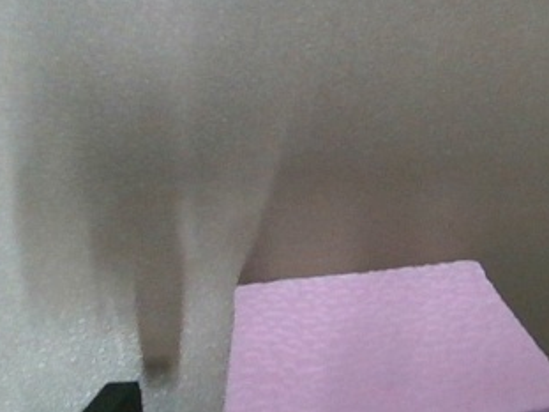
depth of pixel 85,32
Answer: Close to 14.5 cm.
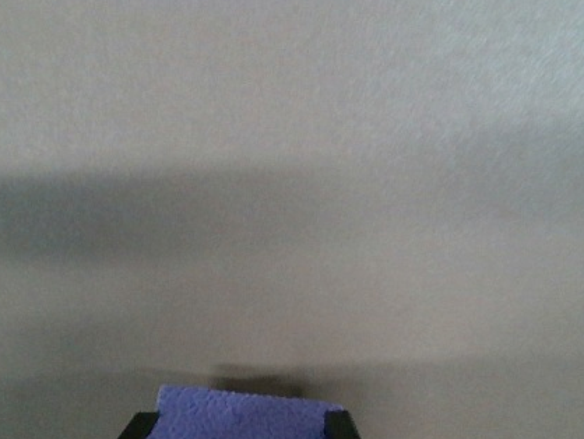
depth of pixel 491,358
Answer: Close to 18.4 cm.
